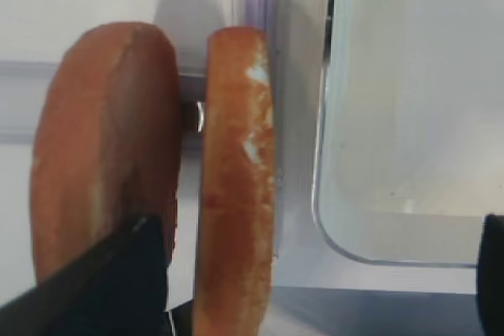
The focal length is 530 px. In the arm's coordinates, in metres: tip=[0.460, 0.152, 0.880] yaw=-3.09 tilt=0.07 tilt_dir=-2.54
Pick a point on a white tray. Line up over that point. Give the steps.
White tray: pixel (496, 85)
Where the gripper would land: (303, 98)
Gap right in the picture ≈ 0.078 m
Gap up in the picture ≈ 0.005 m
Picture right, in the arm's axes = (cos(yaw), sin(yaw)) = (cos(-3.09), sin(-3.09)) = (-0.999, -0.052)
Picture up, in the arm's axes = (-sin(yaw), cos(yaw)) = (0.052, -0.999)
Move = gap right × picture right + gap up × picture up = 0.078 × (-0.999, -0.052) + 0.005 × (0.052, -0.999) = (-0.078, -0.009) m
New position = tip + move = (0.460, 0.152) + (-0.078, -0.009) = (0.382, 0.143) m
Distance to move = √((-0.078)² + (-0.009)²) = 0.079 m
Lined up to begin with (within 0.02 m)? 0.079 ≥ 0.02, so no
